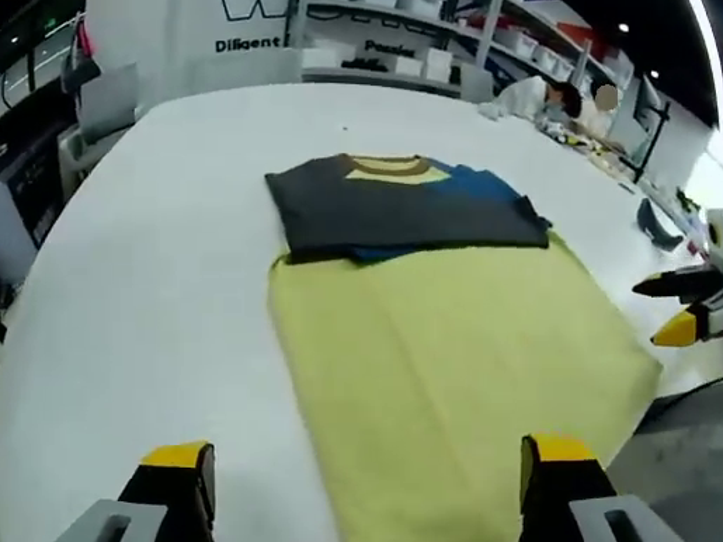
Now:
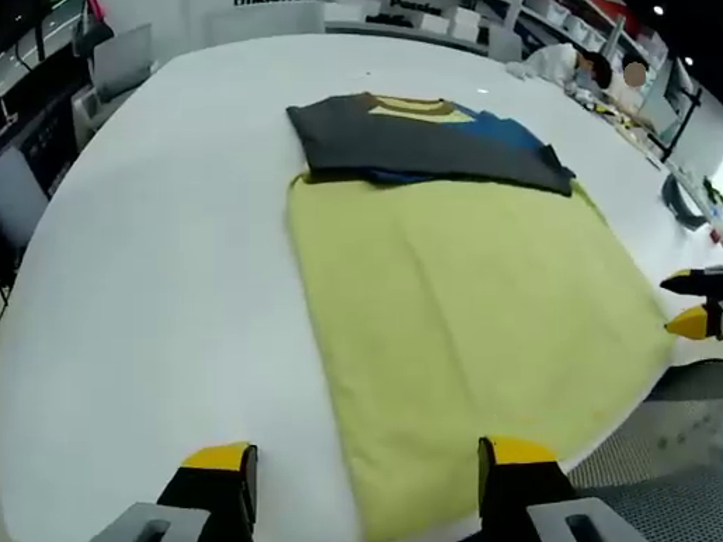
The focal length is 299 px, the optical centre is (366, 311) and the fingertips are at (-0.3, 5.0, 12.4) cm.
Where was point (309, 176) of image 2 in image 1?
[290, 256]
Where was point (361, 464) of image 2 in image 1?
[358, 540]
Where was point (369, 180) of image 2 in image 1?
[350, 258]
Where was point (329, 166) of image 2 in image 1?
[309, 245]
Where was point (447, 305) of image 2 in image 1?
[431, 386]
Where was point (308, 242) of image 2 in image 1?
[293, 331]
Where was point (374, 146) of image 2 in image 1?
[352, 219]
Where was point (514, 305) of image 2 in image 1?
[495, 376]
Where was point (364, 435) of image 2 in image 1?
[360, 517]
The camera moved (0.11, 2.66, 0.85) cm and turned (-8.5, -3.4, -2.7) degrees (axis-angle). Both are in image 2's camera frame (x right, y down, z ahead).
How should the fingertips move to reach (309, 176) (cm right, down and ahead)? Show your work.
Same point in image 1: (290, 256)
Lens distortion: too large to triangulate
Depth by eye ≈ 21.5 cm
Right of the camera ≈ -4.5 cm
Down from the camera ≈ -10.7 cm
Offset = (right, down, depth) − fingertips = (-4.5, -10.7, 21.5) − (-0.3, 5.0, 12.4) = (-4.2, -15.7, 9.1) cm
Would closing now pinch that exact spot? no
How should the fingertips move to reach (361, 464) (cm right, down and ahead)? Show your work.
Same point in image 1: (358, 540)
Lens distortion: too large to triangulate
Depth by eye ≈ 12.7 cm
Right of the camera ≈ -0.2 cm
Down from the camera ≈ 7.2 cm
Offset = (right, down, depth) − fingertips = (-0.2, 7.2, 12.7) − (-0.3, 5.0, 12.4) = (0.1, 2.2, 0.3) cm
Would closing now pinch that exact spot? no
